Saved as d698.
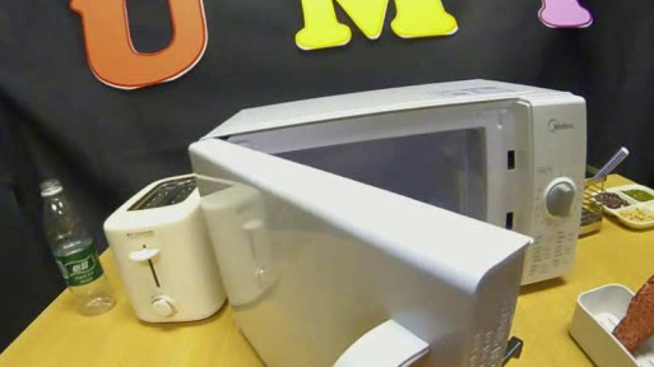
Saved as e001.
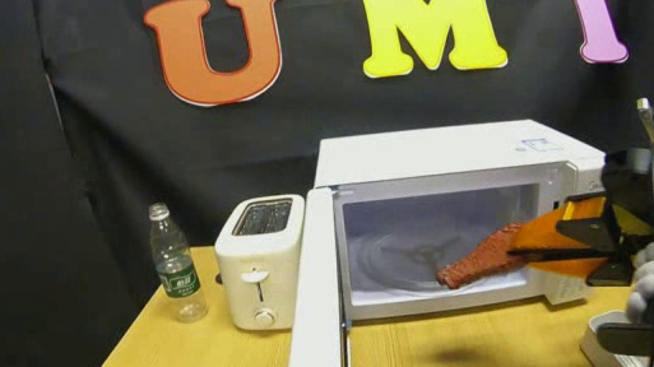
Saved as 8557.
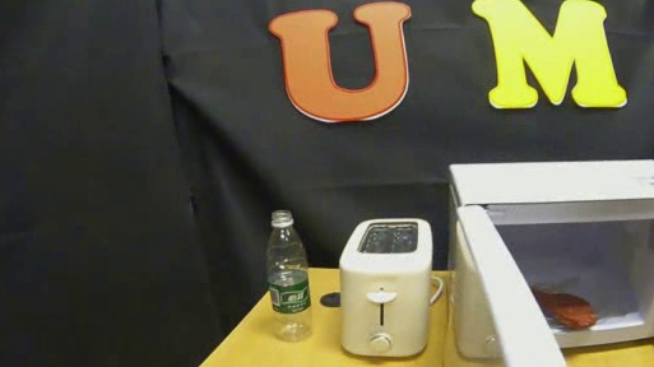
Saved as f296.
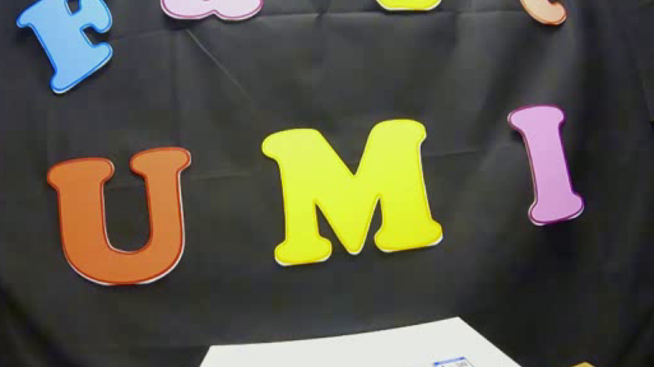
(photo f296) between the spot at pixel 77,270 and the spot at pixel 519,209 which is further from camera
spot at pixel 519,209
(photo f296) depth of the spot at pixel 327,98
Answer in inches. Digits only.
31.6
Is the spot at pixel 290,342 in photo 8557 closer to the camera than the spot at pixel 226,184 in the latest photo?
yes
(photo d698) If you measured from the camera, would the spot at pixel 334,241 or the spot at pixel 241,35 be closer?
spot at pixel 334,241
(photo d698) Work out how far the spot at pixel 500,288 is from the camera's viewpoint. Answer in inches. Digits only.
4.4
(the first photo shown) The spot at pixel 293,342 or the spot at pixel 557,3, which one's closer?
spot at pixel 293,342
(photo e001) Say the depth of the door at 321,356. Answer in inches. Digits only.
7.9
